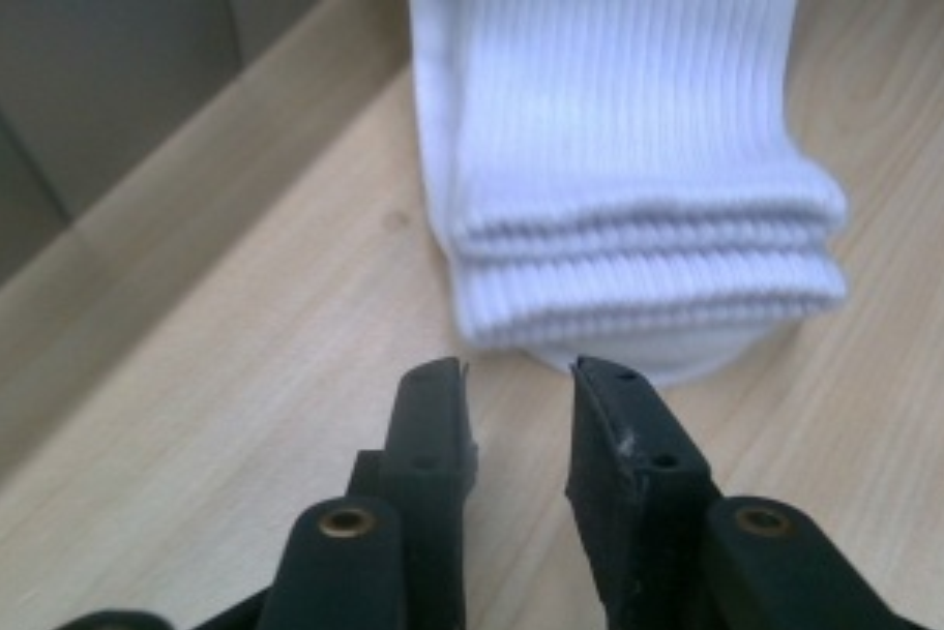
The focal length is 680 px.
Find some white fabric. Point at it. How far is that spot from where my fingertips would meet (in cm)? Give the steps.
Where the fingertips would meet: at (511, 417), depth ≈ 11.4 cm
White fabric: at (638, 212), depth ≈ 12.1 cm
Ahead = object depth - fingertip depth = 12.1 - 11.4 = 0.7 cm
Right of the fingertips ≈ 2.3 cm
Down from the fingertips ≈ -3.6 cm
Straight-line distance = √(ahead² + right² + down²) = √(0.7² + 2.3² + (-3.6)²) = 4.3 cm
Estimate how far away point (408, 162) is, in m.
0.166
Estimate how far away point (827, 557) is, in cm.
6.4
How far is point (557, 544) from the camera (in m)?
0.129
